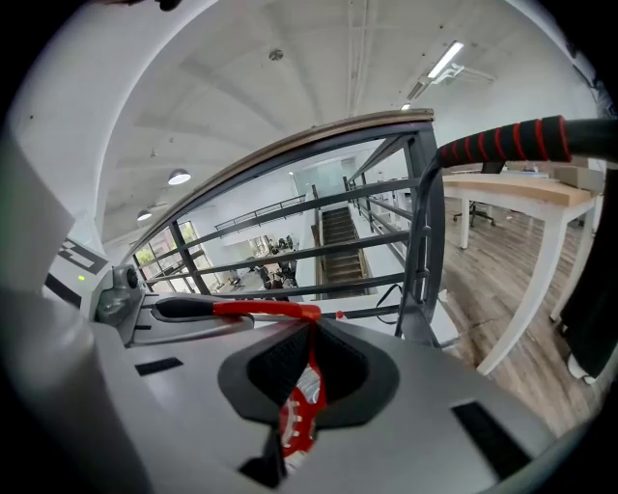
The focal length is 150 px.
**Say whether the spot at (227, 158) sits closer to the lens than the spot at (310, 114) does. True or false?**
False.

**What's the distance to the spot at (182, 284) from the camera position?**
~5.11 m.

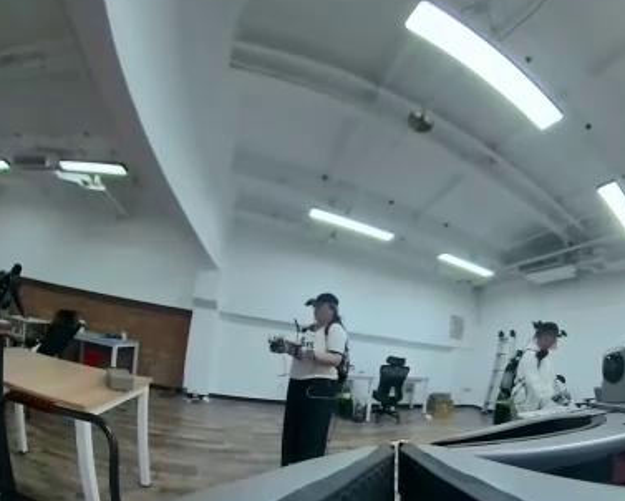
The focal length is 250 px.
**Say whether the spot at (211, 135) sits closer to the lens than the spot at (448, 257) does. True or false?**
True.

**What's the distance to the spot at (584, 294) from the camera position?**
~2.70 m.

